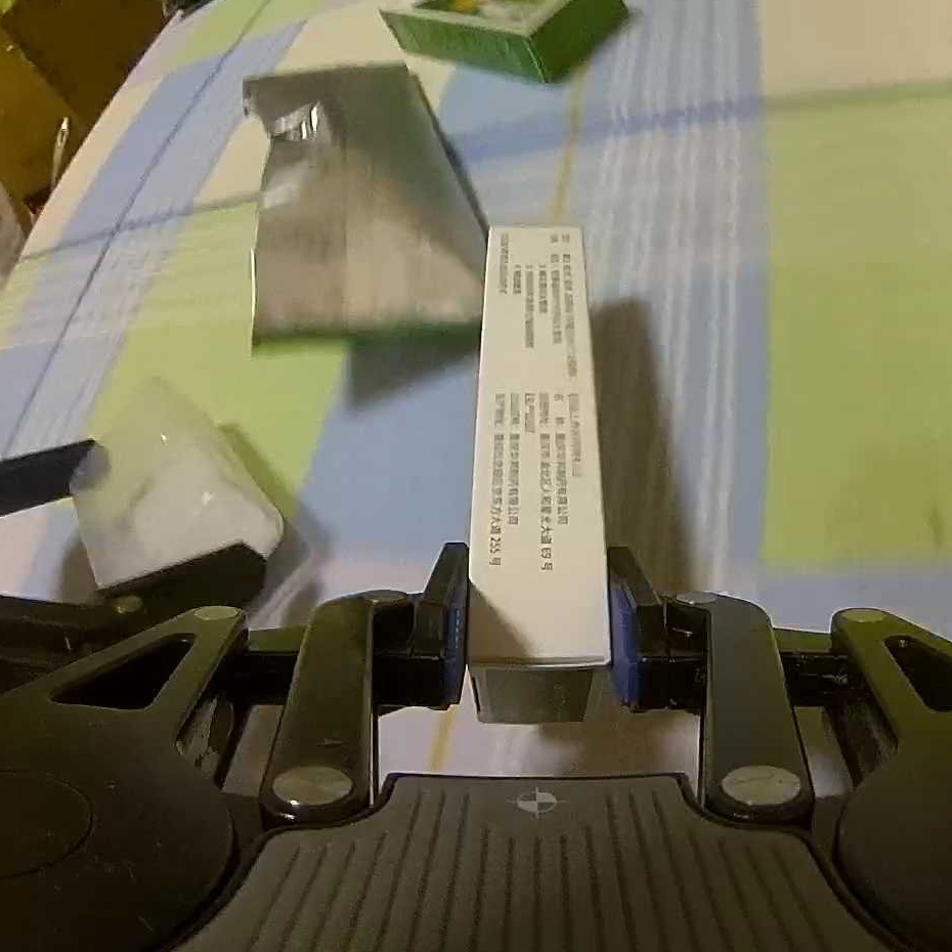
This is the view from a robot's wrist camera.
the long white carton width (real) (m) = 0.022
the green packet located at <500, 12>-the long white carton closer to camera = long white carton
